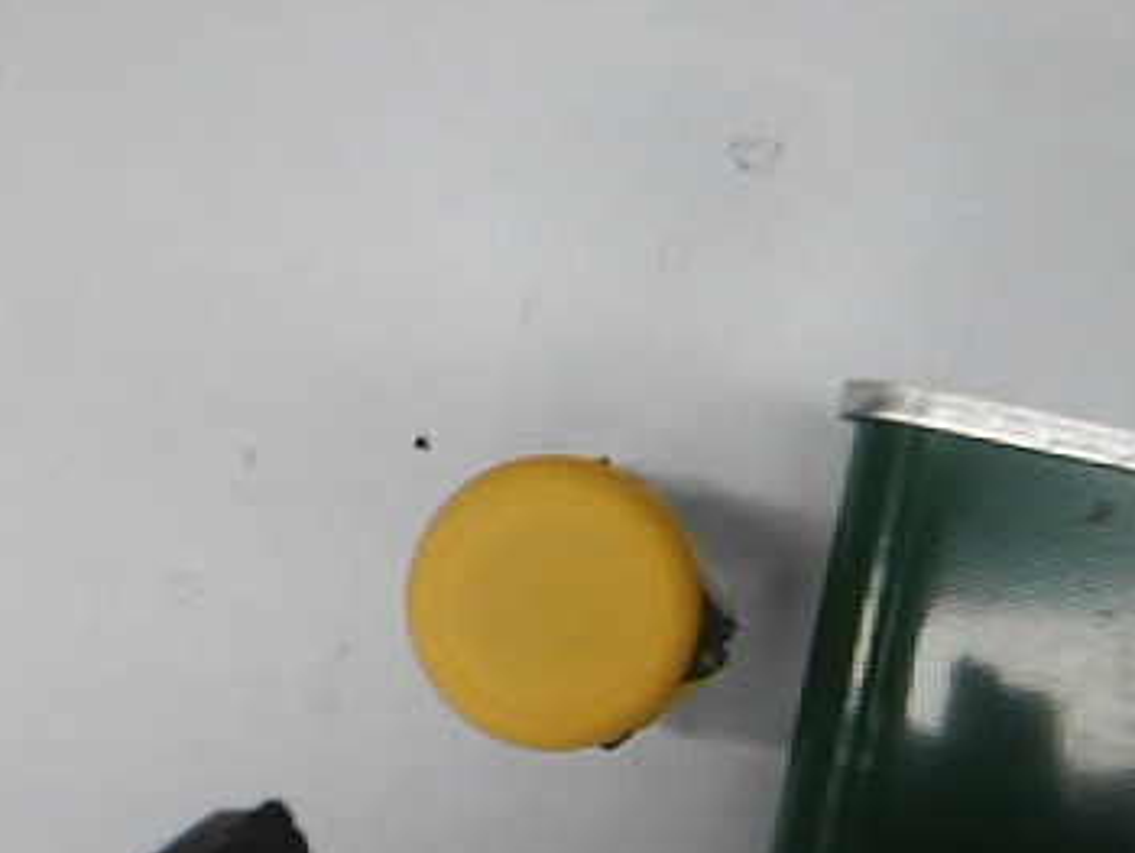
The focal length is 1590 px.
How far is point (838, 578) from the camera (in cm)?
21.5
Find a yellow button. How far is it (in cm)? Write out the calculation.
Position in the image: (559, 595)
Opposite edges: (406, 603), (702, 603)
Size in pixels = 702 - 406 = 296 px
Real size ≈ 3.8 cm
Depth = focal length · real size / size in pixels = 1590 · 3.8 / 296 = 20.4 cm
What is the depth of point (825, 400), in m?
0.278
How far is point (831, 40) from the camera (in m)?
0.282
